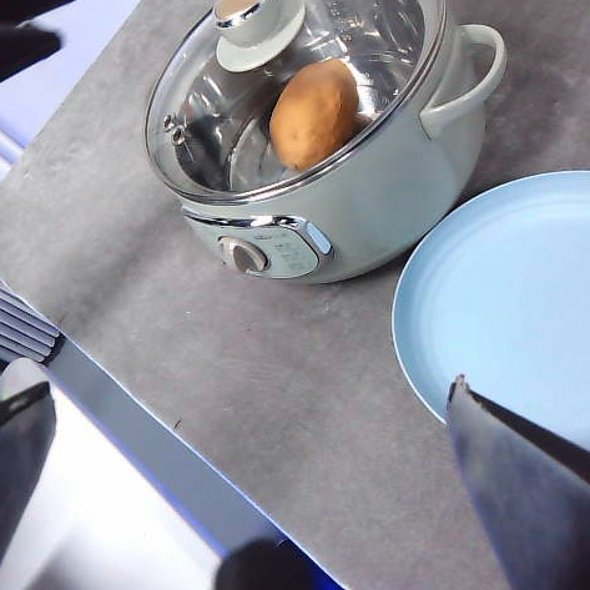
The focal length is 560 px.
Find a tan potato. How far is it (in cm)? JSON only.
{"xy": [313, 119], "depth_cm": 43.0}
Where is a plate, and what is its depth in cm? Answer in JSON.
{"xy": [519, 296], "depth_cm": 38.0}
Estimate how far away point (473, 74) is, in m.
0.367
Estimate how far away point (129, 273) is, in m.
0.604
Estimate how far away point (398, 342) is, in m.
0.391
